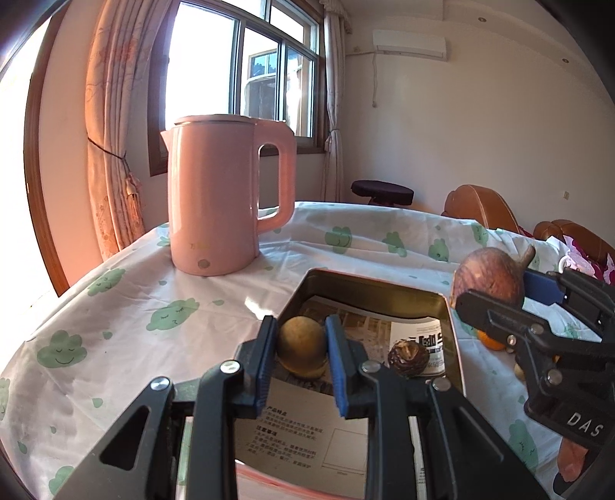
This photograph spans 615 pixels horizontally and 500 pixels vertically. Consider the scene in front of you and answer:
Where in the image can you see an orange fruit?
(490, 340)

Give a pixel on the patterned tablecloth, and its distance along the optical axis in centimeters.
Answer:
(115,327), 19.6 centimeters

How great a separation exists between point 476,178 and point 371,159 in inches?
46.82

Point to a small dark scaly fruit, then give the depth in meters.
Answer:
(408, 359), 0.169 meters

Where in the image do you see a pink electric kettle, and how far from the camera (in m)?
[223,196], 0.283 m

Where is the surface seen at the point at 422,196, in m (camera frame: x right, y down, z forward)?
(1.303, -0.715, 2.199)

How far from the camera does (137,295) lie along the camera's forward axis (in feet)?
0.811

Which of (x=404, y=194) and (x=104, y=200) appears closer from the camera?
(x=104, y=200)

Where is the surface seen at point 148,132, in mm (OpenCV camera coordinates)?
(-624, -535, 701)

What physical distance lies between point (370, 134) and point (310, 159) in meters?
0.794

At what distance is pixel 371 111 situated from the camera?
2.055 m

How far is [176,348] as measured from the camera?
194 mm

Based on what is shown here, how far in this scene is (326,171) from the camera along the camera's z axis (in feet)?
7.421

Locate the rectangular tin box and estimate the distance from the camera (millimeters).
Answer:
(369,287), 237 millimeters

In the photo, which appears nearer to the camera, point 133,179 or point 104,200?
point 104,200

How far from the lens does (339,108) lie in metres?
1.931

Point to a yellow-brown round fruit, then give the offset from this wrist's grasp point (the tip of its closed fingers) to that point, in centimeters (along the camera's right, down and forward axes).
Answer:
[301, 345], offset (0.0, 0.3, -2.7)

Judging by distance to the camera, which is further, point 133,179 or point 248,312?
point 133,179

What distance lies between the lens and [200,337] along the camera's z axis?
0.210 meters

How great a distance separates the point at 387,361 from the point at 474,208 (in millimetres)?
1524

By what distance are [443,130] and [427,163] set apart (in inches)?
16.60

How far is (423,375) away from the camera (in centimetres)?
17.0

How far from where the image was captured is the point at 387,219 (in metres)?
0.404
